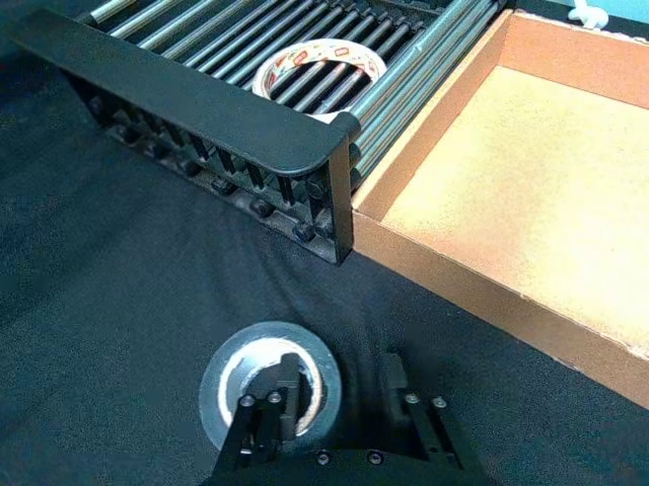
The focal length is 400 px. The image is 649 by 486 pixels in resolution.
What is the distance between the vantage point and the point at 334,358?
0.193 meters

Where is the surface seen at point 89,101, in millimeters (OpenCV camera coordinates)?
(-167, -104, 278)

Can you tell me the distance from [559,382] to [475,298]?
0.052 metres

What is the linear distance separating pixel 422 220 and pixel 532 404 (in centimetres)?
11.0

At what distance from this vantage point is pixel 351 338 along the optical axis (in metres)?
0.198

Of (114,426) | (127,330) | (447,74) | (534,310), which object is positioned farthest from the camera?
(447,74)

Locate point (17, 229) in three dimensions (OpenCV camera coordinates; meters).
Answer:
(-0.200, -0.013, 0.256)

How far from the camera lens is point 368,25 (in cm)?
32.9

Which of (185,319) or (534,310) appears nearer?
(534,310)

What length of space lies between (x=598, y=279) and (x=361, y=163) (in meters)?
0.136

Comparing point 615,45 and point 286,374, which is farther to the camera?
point 615,45

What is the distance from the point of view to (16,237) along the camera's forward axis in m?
0.252

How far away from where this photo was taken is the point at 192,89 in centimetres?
17.5

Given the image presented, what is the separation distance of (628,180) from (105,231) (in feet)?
1.046

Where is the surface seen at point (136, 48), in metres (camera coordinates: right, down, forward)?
(-0.094, -0.100, 0.196)

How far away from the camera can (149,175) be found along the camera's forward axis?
27.2cm

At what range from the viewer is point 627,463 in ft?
0.522

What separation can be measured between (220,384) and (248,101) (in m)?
0.125

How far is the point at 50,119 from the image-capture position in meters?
0.315

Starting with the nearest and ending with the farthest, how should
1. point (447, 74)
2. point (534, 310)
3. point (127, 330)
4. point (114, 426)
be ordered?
point (534, 310) < point (114, 426) < point (127, 330) < point (447, 74)

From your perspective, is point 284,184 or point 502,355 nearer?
point 502,355

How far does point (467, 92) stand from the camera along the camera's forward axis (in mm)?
273

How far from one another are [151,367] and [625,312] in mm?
235
